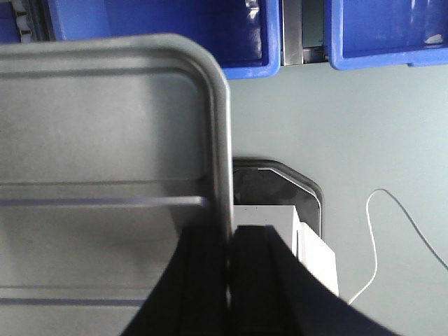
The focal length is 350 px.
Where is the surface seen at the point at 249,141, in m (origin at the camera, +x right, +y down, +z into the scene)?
(0.086, -0.051, 1.165)

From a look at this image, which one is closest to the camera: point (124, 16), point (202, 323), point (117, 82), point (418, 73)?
point (202, 323)

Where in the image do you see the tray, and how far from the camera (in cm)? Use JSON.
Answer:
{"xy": [105, 126], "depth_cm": 11.3}

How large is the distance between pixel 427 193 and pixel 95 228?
1.07 meters

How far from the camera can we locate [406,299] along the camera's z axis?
122.5cm

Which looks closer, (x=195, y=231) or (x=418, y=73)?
(x=195, y=231)

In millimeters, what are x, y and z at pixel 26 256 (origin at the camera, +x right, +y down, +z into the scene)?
(-77, 39, 137)

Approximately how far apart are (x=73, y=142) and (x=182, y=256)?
5.2 centimetres

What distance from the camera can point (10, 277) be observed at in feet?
0.47

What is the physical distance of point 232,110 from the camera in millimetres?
1194

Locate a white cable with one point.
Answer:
(373, 234)

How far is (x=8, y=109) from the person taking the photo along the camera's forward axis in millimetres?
116

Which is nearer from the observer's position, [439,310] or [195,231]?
[195,231]

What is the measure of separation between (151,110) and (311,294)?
0.07 meters

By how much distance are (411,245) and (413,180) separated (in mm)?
280

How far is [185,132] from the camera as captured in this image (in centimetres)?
11.8

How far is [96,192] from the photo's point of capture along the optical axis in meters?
0.12

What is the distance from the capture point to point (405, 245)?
1.11 metres

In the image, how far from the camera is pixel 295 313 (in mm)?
71
